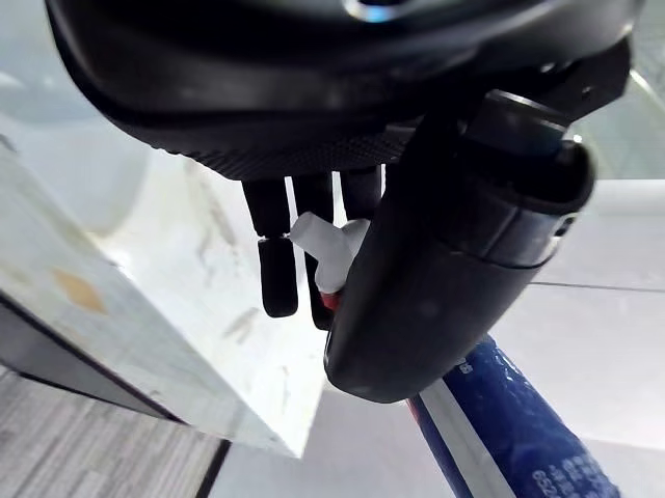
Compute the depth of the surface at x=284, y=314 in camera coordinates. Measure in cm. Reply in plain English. The surface at x=284, y=314 sits 14.8 centimeters from the camera.
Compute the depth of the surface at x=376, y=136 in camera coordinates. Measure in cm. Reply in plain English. The surface at x=376, y=136 sits 6.3 centimeters from the camera.
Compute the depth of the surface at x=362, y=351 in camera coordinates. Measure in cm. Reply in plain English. The surface at x=362, y=351 sits 7.4 centimeters from the camera.
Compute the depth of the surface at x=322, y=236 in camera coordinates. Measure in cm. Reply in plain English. The surface at x=322, y=236 sits 11.5 centimeters from the camera.
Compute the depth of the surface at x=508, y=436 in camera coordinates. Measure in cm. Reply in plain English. The surface at x=508, y=436 sits 8.1 centimeters from the camera.
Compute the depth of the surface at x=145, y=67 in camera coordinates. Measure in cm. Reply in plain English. The surface at x=145, y=67 sits 5.0 centimeters from the camera.
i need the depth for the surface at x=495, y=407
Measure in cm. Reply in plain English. From the viewpoint of this photo, the surface at x=495, y=407 is 8.4 centimeters away.
